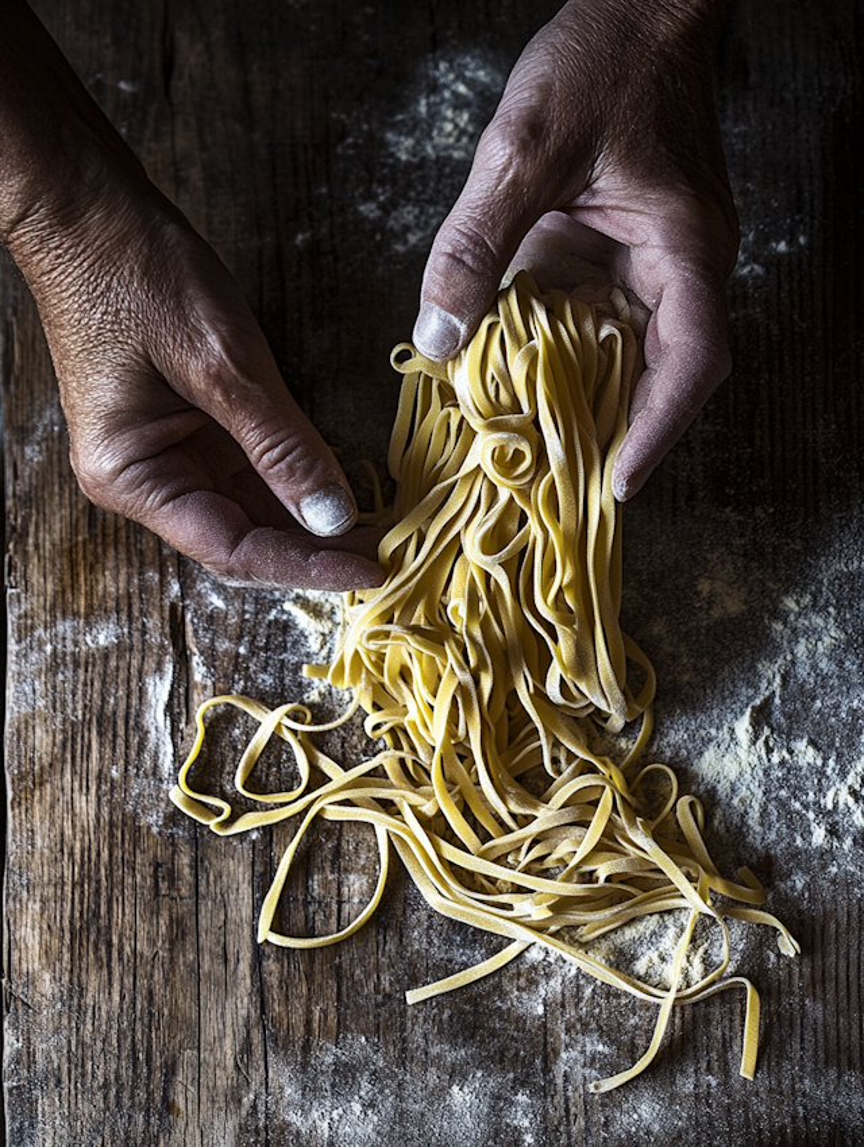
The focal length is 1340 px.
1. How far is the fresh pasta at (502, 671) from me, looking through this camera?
40.4cm.
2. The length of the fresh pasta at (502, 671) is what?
24.0cm.
